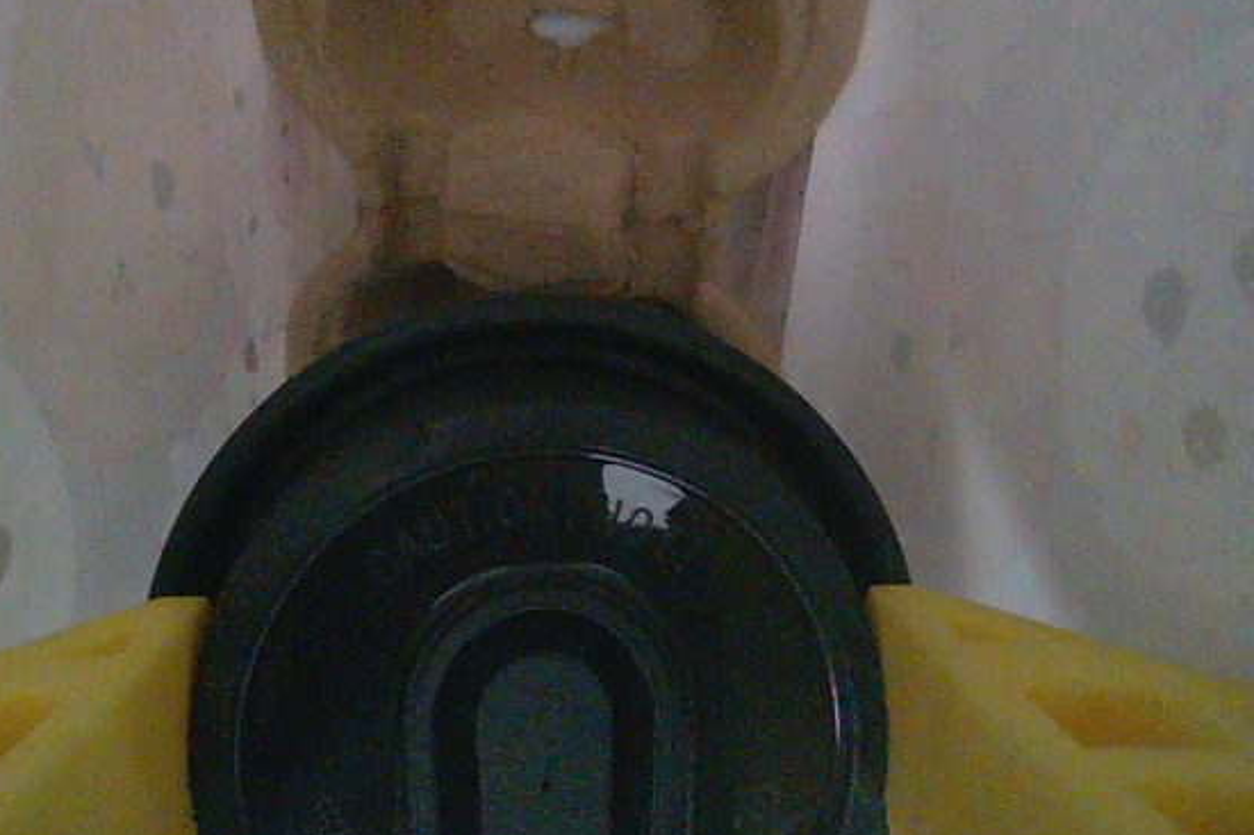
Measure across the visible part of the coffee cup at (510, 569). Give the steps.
Actual size ≈ 7.6 cm
Edge pixels: (158, 569), (904, 569)
Apparent size = 904 - 158 = 746 px
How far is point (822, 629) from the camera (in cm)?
7.9
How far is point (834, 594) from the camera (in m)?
0.080
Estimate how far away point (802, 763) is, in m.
0.080
